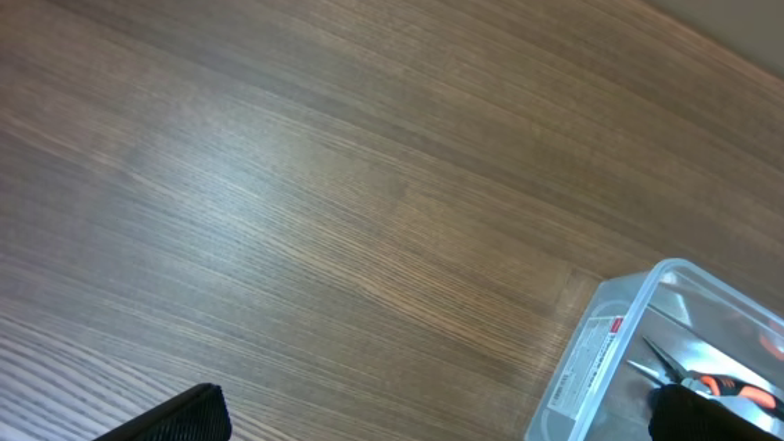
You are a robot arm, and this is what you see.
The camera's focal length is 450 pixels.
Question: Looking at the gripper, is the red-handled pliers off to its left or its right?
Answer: right

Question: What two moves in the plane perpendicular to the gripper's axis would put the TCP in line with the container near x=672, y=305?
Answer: 8.3 in right, then 6.2 in down

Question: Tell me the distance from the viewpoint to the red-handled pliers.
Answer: around 16.1 in

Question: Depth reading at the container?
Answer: around 16.3 in

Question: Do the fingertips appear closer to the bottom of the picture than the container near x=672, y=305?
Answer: yes

